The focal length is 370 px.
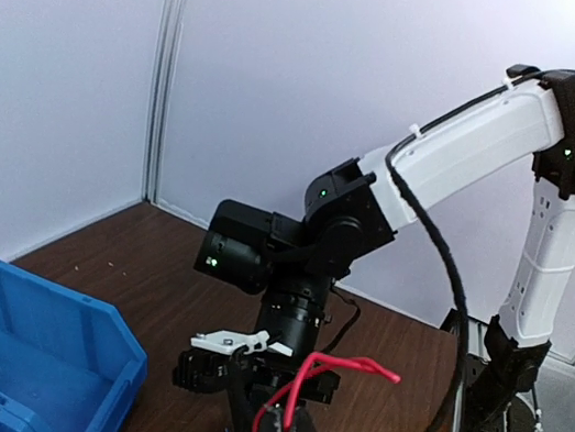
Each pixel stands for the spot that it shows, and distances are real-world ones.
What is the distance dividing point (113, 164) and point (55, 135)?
170 mm

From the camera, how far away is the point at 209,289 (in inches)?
22.37

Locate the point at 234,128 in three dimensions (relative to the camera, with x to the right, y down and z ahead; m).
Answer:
(-0.103, -0.173, 0.711)

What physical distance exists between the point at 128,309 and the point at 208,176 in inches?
14.35

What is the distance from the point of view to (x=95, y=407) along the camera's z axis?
32.6 centimetres

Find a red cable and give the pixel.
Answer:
[344, 365]

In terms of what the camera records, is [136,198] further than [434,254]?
Yes

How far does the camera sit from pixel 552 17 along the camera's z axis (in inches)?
16.72

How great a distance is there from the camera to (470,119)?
259 mm

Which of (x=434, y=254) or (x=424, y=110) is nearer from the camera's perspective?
(x=424, y=110)

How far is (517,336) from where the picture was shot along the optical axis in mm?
354

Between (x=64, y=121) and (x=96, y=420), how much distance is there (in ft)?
1.638

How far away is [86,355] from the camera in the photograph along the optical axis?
1.161 ft

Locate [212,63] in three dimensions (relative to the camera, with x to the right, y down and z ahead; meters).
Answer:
(-0.147, -0.304, 0.685)

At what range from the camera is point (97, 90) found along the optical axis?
0.595 metres

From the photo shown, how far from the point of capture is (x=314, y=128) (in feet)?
2.123

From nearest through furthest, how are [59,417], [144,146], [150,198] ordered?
[59,417], [144,146], [150,198]

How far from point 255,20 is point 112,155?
1.273 feet
